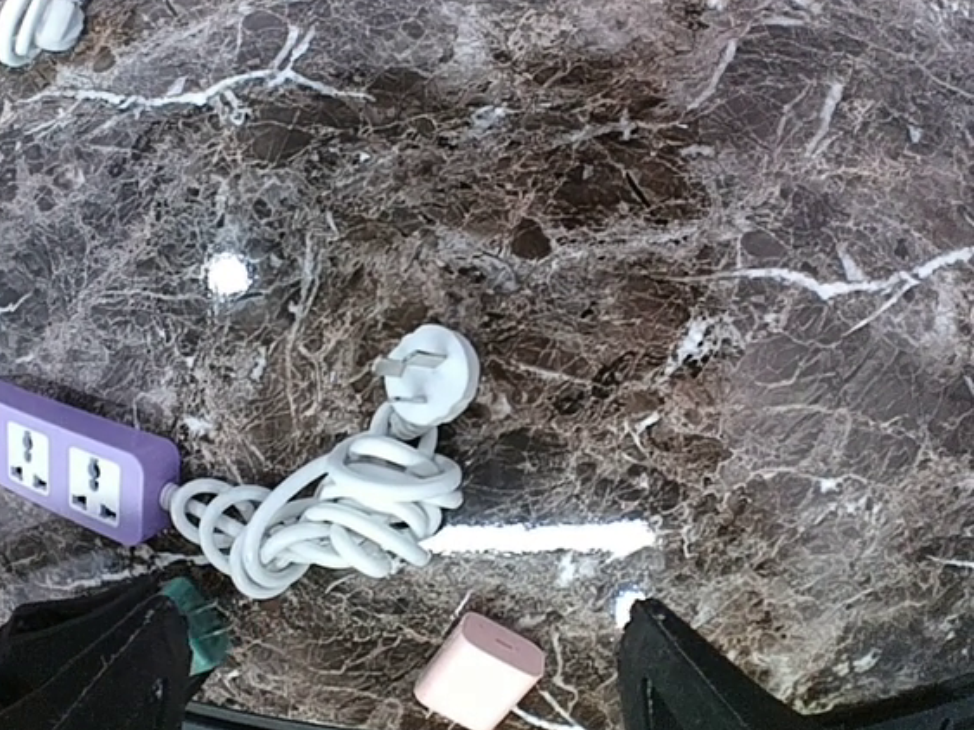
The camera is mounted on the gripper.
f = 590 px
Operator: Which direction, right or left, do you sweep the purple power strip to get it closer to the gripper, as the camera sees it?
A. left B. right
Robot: B.
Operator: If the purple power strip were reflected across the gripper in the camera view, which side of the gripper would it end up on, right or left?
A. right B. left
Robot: A.
